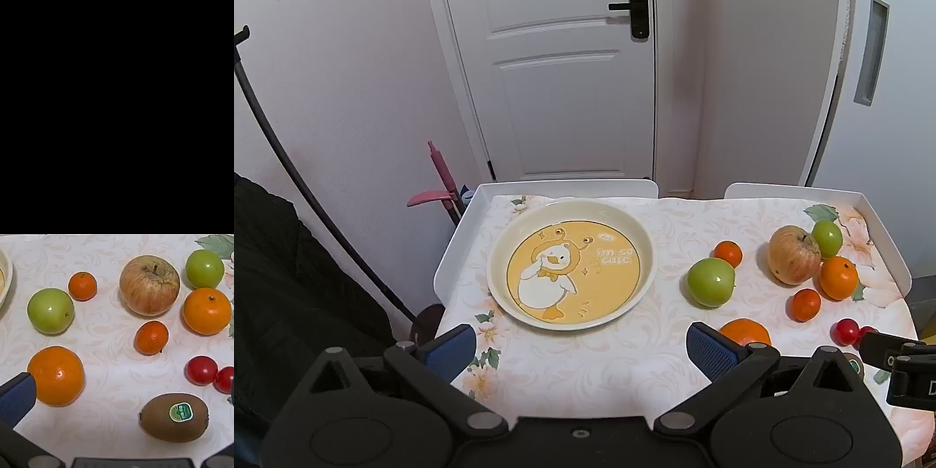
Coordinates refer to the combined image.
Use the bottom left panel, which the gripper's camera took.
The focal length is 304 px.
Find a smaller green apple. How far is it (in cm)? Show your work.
Pixel: (204, 269)
Edges: (184, 269), (224, 269)
Size in the image = 224 - 184 = 40 px
Actual size ≈ 5.1 cm
Distance = focal length * actual size / size in the image = 304 * 5.1 / 40 = 38.8 cm
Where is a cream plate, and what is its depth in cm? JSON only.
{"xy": [6, 273], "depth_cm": 40.1}
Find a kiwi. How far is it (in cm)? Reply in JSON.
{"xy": [174, 418], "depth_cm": 26.3}
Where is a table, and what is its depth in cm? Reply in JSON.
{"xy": [111, 362], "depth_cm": 33.8}
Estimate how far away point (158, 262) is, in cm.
35.7
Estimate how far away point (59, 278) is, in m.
0.417
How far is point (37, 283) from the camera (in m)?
0.411
